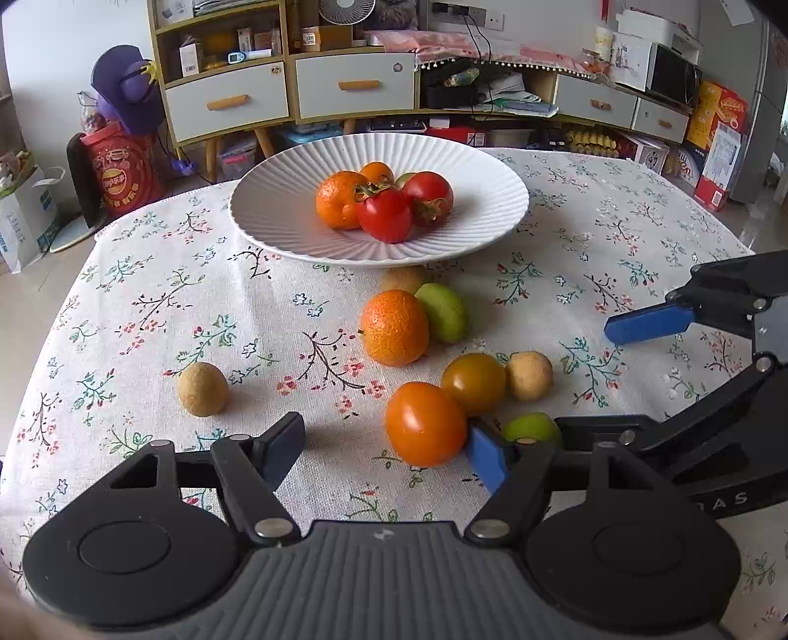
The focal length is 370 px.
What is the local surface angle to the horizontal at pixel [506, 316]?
approximately 0 degrees
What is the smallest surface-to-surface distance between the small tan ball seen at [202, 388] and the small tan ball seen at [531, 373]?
approximately 5.2 inches
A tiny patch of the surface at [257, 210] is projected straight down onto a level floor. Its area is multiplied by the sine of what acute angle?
approximately 60 degrees
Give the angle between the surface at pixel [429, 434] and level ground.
approximately 31 degrees
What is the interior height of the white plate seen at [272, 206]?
approximately 1.3 inches
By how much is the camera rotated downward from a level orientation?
approximately 46 degrees
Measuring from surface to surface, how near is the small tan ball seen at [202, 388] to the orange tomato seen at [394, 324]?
approximately 2.7 inches
